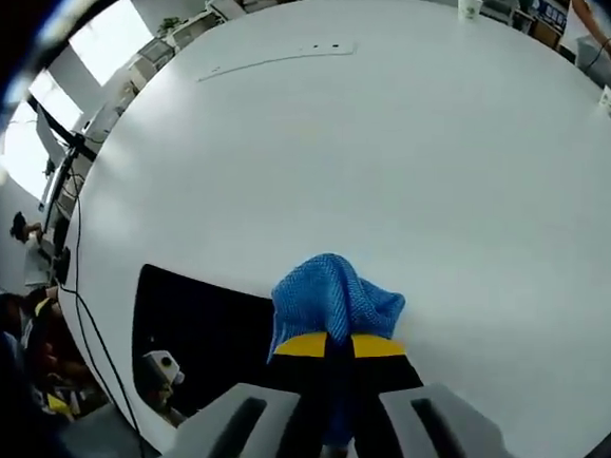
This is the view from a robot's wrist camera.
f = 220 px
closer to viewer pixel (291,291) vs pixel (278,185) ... Pixel (291,291)
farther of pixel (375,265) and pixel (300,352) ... Pixel (375,265)
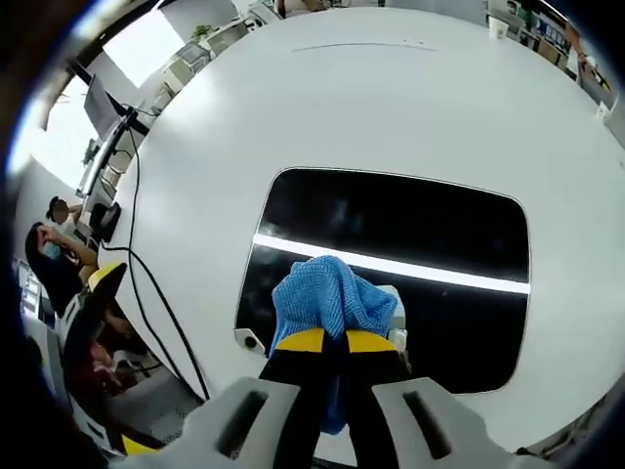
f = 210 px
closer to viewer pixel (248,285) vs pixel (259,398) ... Pixel (259,398)
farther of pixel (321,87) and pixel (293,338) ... Pixel (321,87)
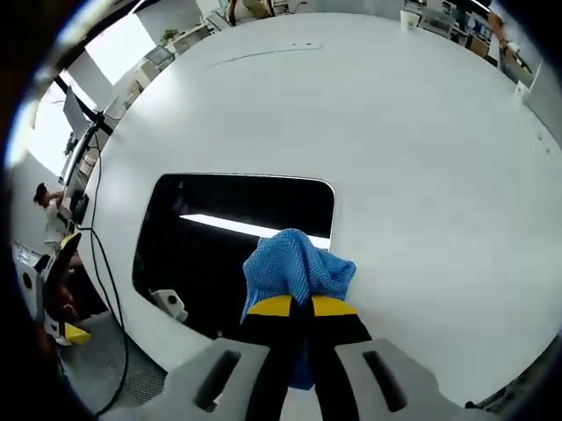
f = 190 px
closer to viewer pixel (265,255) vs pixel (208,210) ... Pixel (265,255)
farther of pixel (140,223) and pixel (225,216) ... Pixel (140,223)
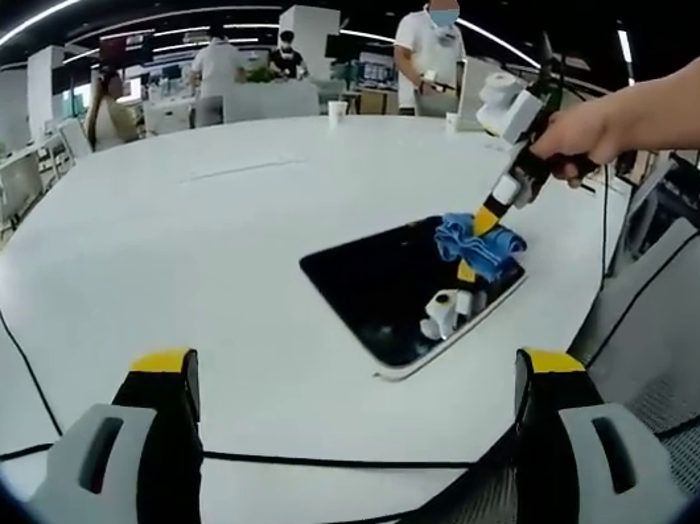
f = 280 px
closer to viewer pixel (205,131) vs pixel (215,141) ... Pixel (215,141)
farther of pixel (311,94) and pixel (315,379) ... Pixel (311,94)
